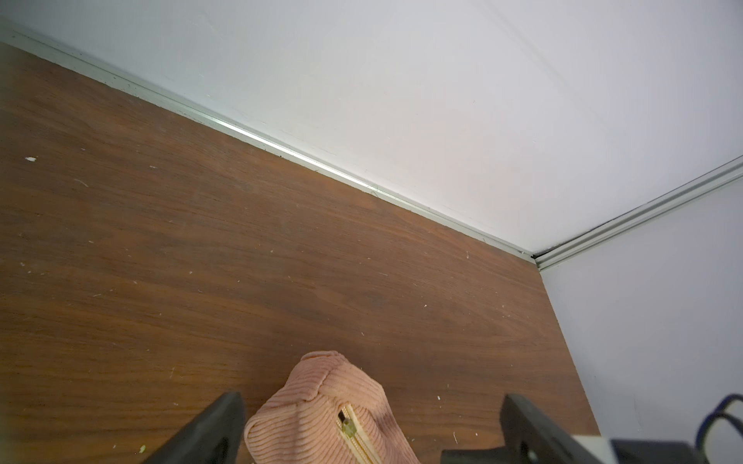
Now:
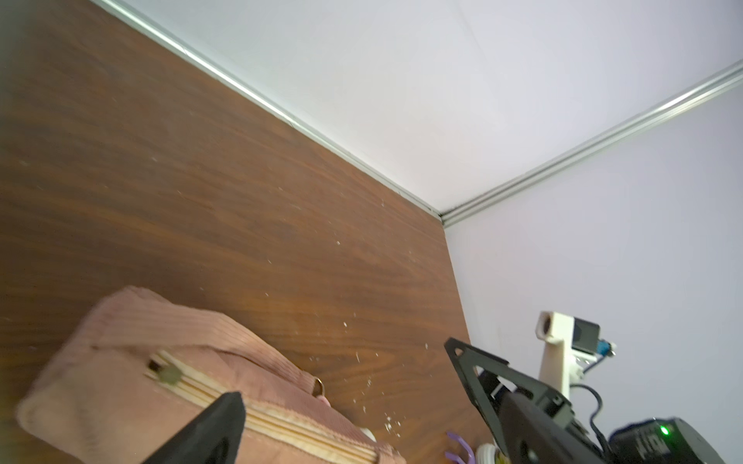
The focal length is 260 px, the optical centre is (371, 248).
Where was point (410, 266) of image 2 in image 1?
[505, 322]
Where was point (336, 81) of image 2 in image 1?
[414, 149]
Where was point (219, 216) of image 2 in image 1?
[320, 294]
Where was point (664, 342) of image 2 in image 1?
out of view
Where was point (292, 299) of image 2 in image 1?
[385, 372]
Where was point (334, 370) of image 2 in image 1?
[431, 453]
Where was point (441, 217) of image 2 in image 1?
[535, 259]
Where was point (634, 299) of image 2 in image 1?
out of view
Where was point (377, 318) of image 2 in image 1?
[473, 389]
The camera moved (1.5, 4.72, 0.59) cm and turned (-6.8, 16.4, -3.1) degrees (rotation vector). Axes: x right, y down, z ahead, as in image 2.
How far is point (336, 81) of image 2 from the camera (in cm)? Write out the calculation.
Same point in image 1: (414, 149)
Lens distortion: small, but non-square pixels can throw off triangulation
Estimated depth ≈ 43.8 cm
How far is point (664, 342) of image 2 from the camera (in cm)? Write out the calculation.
Same point in image 1: out of view, so can't triangulate
Estimated depth ≈ 49.5 cm
